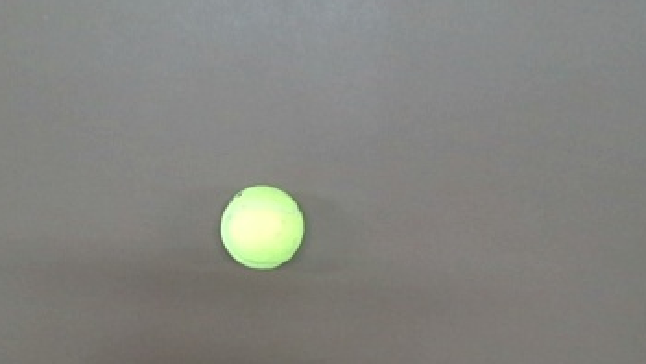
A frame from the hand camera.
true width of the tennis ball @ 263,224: 2.5 inches.
